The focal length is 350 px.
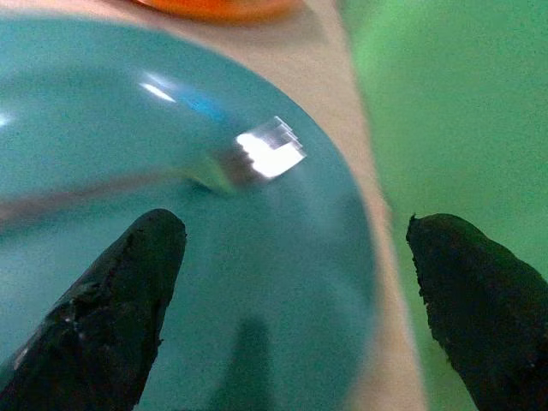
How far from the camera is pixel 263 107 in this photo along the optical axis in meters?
0.194

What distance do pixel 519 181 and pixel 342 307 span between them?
0.279ft

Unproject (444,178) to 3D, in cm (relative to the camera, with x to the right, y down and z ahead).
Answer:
(8.3, -1.1, 16.6)

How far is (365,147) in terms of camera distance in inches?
9.45

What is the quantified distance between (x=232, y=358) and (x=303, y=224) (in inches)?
2.76

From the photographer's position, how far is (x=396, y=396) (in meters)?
0.143

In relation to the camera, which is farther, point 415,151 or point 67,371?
point 415,151

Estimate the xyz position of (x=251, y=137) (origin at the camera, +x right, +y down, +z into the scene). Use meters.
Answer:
(-0.011, -0.034, 0.187)

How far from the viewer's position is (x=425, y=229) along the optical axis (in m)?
0.093

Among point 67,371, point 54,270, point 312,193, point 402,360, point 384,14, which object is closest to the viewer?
point 67,371

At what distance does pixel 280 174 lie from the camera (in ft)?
0.595

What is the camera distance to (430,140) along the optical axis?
7.10 inches

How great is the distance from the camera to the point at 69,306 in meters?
0.061

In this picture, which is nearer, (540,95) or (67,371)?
(67,371)

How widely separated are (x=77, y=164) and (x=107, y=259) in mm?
105

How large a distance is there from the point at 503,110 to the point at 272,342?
0.134 meters

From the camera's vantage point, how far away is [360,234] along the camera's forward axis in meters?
0.172

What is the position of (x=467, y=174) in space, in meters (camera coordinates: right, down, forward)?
(0.088, -0.012, 0.155)

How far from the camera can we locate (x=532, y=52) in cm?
13.8

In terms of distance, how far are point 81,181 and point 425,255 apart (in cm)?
14.1

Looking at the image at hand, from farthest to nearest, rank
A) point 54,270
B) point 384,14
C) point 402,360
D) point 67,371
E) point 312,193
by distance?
point 384,14 > point 312,193 > point 402,360 > point 54,270 > point 67,371

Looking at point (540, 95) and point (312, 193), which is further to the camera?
point (312, 193)
